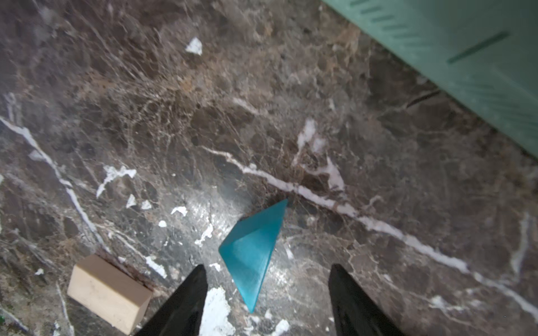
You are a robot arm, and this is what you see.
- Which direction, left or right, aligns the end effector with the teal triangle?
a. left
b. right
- a
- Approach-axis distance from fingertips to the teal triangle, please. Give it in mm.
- 9 mm
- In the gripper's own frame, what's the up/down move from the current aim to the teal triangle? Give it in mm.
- up: 10 mm
